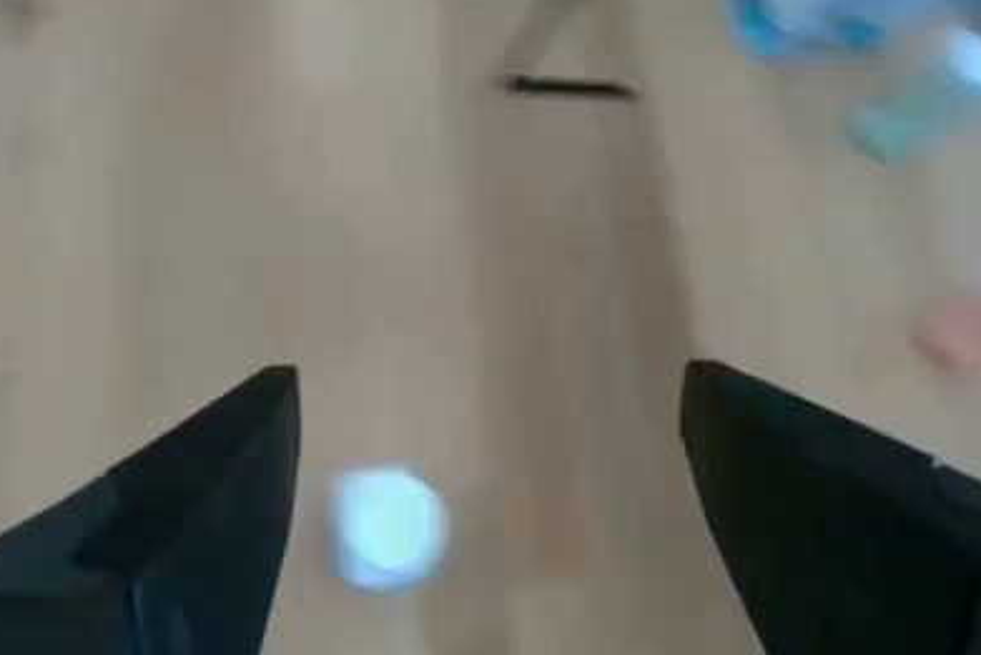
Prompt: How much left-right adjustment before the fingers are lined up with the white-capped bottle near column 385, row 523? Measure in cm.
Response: 2.5 cm to the left

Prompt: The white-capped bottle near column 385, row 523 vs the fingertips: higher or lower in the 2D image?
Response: Lower

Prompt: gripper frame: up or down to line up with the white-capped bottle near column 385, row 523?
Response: Down

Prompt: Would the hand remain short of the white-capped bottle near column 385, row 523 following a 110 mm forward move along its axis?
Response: Yes

